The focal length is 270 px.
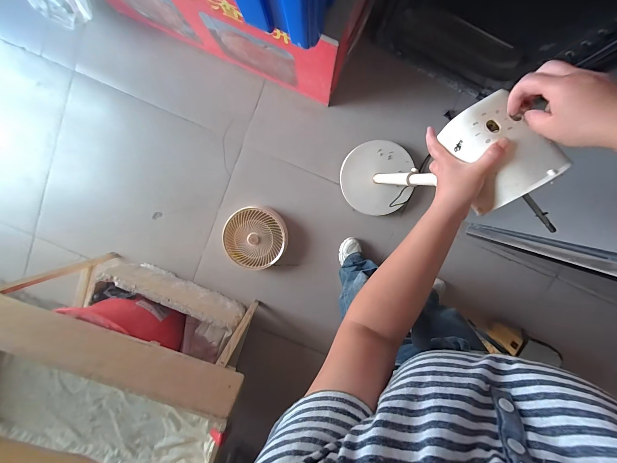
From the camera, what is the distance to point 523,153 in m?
0.33

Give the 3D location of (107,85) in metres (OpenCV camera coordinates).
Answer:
(-0.956, -0.695, 1.264)

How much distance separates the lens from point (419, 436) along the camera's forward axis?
19.6 centimetres

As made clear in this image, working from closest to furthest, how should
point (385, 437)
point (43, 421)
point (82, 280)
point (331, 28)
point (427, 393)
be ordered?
1. point (385, 437)
2. point (427, 393)
3. point (331, 28)
4. point (43, 421)
5. point (82, 280)

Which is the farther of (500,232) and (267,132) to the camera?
(267,132)

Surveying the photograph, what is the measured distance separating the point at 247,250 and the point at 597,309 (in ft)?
5.50

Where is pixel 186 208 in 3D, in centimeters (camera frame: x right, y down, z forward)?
(-59.9, -11.4, 130.5)

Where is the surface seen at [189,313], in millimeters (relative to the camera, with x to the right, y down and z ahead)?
(-456, 313, 1022)

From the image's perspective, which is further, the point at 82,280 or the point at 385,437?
the point at 82,280

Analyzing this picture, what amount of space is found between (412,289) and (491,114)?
0.25 m

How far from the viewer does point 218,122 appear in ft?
3.98

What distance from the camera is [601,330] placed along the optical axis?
129.5cm

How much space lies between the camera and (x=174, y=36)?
3.745 ft

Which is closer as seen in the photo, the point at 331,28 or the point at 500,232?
the point at 331,28

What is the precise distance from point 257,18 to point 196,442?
3.530ft

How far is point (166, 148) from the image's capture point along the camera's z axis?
1.27 m

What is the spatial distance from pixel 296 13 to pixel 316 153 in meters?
0.80

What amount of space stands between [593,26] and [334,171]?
0.83 meters

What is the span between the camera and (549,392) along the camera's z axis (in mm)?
213

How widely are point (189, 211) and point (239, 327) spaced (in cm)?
63.5

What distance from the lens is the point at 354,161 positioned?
115.1cm

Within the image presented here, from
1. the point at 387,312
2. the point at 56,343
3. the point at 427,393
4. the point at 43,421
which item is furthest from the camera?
the point at 43,421

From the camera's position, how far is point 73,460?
0.70 m
